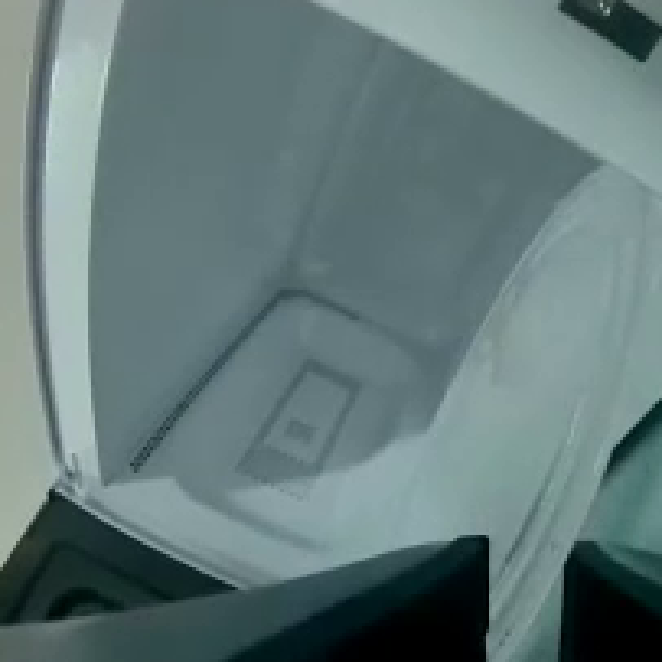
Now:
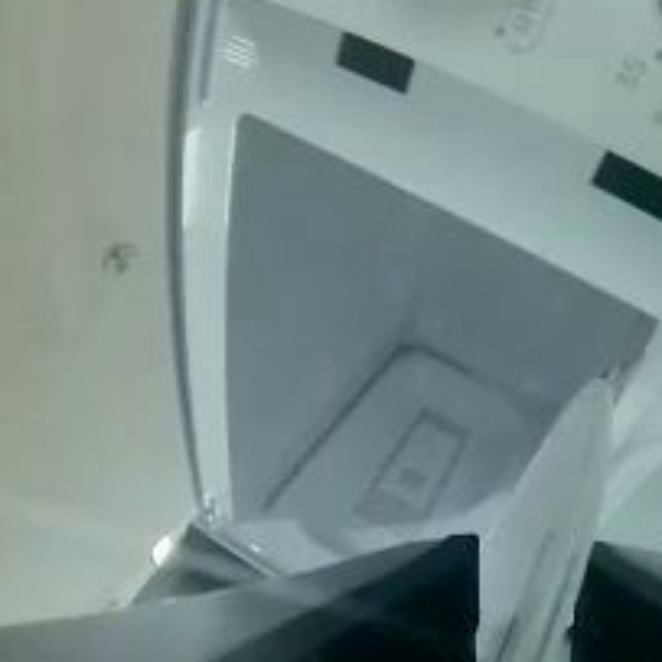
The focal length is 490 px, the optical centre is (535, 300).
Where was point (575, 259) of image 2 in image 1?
[533, 95]
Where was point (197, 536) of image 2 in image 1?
[61, 504]
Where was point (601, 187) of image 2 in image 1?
[569, 14]
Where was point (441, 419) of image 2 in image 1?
[329, 368]
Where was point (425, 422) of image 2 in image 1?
[312, 372]
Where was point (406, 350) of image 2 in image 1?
[288, 295]
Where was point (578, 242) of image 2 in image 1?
[538, 75]
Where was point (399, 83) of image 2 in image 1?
out of view
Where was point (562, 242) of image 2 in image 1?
[520, 75]
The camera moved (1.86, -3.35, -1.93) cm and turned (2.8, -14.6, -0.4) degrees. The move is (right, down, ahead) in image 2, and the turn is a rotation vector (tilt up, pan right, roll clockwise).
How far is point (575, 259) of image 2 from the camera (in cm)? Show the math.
Match in image 1: (533, 95)
Lens distortion: too large to triangulate
Depth ≈ 13.4 cm
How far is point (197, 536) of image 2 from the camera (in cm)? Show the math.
Match in image 1: (61, 504)
Lens distortion: too large to triangulate
Depth ≈ 27.3 cm
